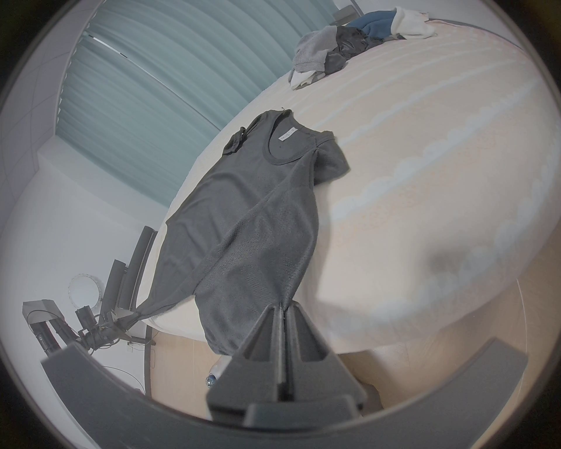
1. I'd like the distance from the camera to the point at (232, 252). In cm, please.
I'd say 15.7 cm.
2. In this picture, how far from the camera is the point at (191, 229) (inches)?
That's 11.7 in.
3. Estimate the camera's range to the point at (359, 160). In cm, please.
Roughly 11.7 cm from the viewpoint.
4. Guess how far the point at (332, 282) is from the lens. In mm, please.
It's roughly 91 mm from the lens.
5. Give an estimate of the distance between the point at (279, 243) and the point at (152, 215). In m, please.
About 2.701 m, straight-line.
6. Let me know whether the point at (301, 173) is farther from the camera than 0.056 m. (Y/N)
Y.
